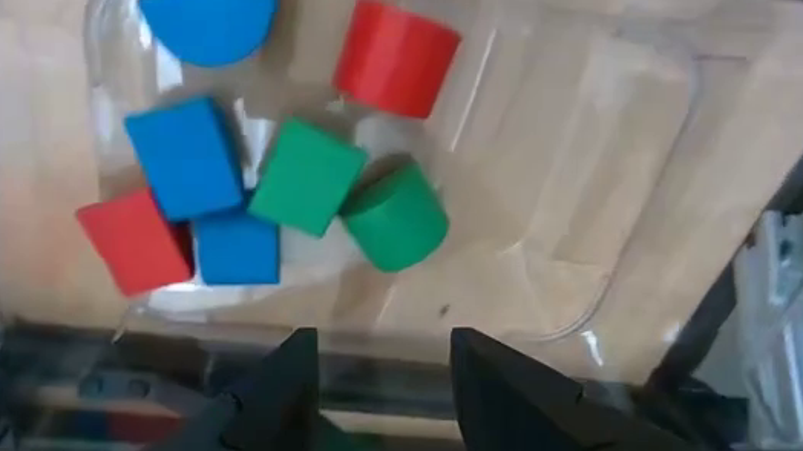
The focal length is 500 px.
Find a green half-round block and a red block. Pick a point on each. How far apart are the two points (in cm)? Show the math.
Green half-round block: pixel (396, 220), depth: about 18.6 cm
Red block: pixel (143, 246), depth: about 17.9 cm
Difference across the image: about 9.3 cm
Depth difference = 18.6 - 17.9 = 0.7 cm
Total distance = sqrt(difference across the image^2 + depth difference^2) = sqrt(9.3^2 + 0.7^2) = 9.3 cm
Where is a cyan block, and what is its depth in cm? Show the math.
Location: (178, 134)
Opposite edges: (171, 106), (202, 215)
Span in the image = sqrt((202 - 171)^2 + (215 - 106)^2) = 113 px
Actual span: about 3.8 cm
Depth = focal length * actual span / span in the image = 500 * 3.8 / 113 = 16.8 cm
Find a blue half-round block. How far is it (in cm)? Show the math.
Location: (209, 23)
Opposite edges: (150, 27), (270, 27)
Span in the image = 270 - 150 = 120 px
Actual span: about 3.3 cm
Depth = focal length * actual span / span in the image = 500 * 3.3 / 120 = 13.8 cm
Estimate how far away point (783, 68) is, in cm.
19.2
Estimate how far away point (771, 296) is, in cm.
22.2
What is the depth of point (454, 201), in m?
0.209
